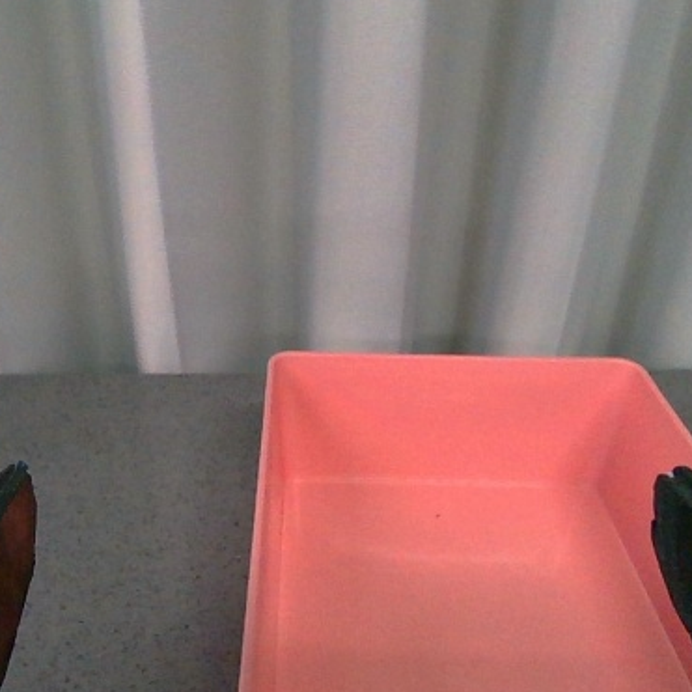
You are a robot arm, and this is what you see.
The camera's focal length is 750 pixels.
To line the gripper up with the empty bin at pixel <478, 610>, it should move 0.115m to the right and 0.299m down.
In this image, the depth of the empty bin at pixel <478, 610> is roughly 0.439m.
